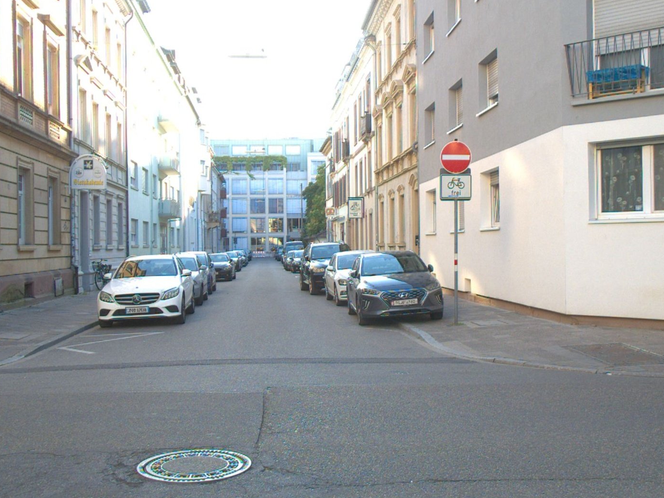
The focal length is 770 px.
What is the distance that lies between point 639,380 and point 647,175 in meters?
5.20

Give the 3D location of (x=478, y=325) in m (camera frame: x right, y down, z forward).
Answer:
(2.73, 1.35, 14.45)

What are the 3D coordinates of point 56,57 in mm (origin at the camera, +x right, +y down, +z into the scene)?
(-8747, -5776, 24370)

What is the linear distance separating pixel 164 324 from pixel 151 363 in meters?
5.99

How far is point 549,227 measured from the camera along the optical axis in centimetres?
1462

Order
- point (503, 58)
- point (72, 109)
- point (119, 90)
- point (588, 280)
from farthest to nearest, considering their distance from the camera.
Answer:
point (119, 90), point (72, 109), point (503, 58), point (588, 280)

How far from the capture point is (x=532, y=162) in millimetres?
15434

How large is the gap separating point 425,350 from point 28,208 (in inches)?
547

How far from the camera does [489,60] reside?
1873 cm

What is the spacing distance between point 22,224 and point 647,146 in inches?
639

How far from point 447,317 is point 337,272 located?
20.9 ft

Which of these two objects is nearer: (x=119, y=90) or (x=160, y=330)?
(x=160, y=330)

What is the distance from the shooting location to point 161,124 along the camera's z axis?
48.1 m

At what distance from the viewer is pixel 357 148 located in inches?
1797

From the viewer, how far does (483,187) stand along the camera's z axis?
62.7ft

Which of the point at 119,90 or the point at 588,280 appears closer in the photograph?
the point at 588,280

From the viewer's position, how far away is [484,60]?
18.8 metres

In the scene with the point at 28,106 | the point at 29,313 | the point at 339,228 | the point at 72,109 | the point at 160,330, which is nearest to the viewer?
the point at 160,330

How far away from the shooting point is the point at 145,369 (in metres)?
10.1

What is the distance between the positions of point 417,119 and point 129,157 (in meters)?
15.5

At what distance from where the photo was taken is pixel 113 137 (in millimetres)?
33193

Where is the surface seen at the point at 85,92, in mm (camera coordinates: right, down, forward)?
(-8923, -5406, 27842)

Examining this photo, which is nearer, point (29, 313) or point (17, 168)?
point (29, 313)
